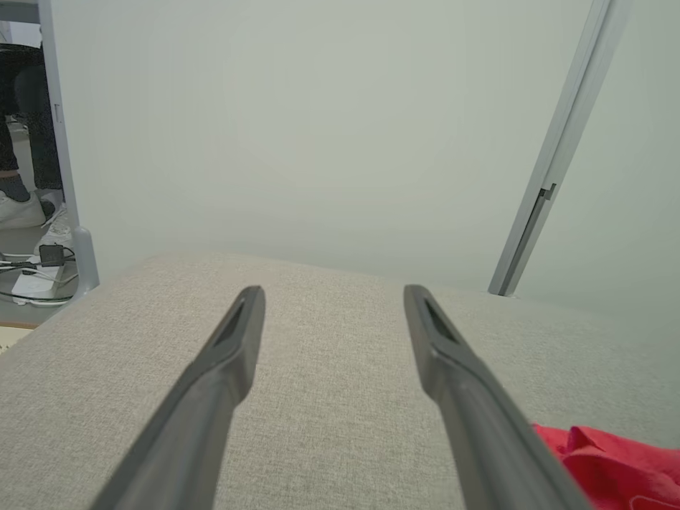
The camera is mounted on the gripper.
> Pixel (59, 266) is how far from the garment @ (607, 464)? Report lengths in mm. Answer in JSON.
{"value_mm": 1381}
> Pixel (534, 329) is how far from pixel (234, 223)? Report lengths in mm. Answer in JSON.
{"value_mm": 600}
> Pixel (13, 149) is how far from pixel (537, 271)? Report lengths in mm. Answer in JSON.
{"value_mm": 1742}
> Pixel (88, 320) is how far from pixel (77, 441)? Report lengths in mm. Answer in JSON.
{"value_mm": 150}
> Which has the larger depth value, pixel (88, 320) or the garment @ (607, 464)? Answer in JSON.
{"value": "pixel (88, 320)"}
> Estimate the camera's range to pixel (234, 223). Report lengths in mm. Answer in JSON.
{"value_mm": 762}
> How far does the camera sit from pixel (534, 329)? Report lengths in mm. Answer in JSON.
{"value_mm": 406}
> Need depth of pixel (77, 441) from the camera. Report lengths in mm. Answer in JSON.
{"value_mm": 210}
